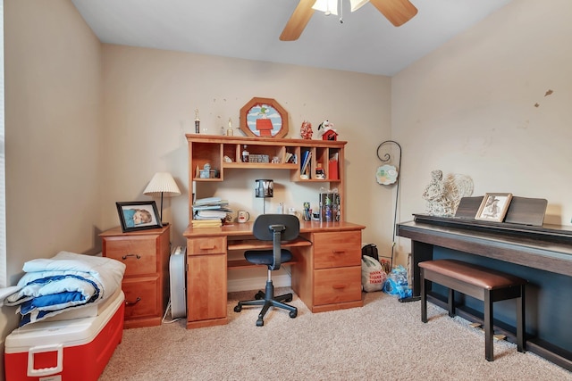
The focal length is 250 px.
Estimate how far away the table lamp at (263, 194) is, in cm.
267.2
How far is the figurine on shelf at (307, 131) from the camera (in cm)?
280.3
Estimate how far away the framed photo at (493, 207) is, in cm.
195.9
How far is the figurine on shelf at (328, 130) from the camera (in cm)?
284.6
